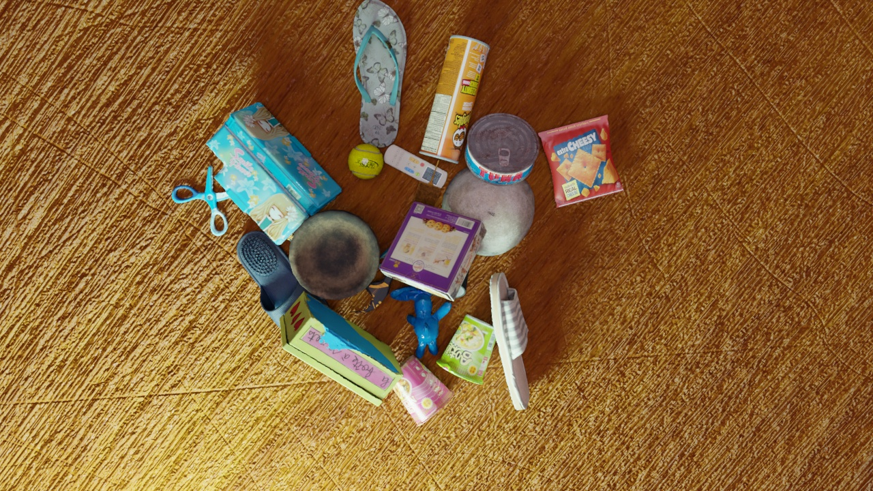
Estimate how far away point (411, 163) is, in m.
1.176
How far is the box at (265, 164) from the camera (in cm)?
113.8
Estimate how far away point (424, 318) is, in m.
1.162
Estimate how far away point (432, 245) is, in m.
1.092
